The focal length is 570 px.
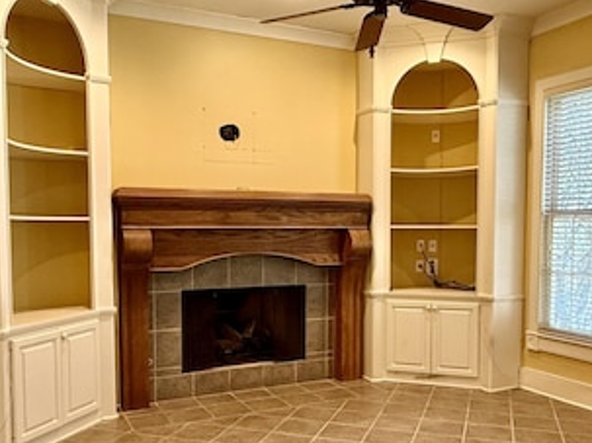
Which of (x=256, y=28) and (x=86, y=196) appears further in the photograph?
(x=256, y=28)

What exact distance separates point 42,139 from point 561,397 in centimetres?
422

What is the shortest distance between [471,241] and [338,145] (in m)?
1.44

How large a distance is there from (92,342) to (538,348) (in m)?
3.38

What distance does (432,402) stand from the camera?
13.9ft

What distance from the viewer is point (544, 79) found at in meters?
4.54

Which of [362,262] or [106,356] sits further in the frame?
[362,262]

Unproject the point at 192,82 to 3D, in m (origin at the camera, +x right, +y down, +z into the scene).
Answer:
(-0.80, -1.06, 4.54)

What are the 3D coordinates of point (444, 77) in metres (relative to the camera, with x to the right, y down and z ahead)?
(1.35, -1.29, 5.30)

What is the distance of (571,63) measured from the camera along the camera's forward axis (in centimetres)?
434

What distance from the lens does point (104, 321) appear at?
3.85 meters

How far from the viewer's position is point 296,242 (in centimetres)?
464

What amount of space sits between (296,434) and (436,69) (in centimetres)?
347

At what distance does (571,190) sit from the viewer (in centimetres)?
433

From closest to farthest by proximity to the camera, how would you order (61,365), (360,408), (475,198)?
1. (61,365)
2. (360,408)
3. (475,198)

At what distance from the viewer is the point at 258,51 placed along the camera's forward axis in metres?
4.79

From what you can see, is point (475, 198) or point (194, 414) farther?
point (475, 198)

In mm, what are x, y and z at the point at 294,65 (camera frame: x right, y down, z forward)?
(-13, -1297, 4928)

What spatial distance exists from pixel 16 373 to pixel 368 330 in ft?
9.11

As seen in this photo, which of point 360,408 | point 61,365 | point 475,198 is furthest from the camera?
point 475,198

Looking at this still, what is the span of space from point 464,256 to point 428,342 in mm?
865

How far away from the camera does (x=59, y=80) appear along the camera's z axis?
12.5ft

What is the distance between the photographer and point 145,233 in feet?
13.2
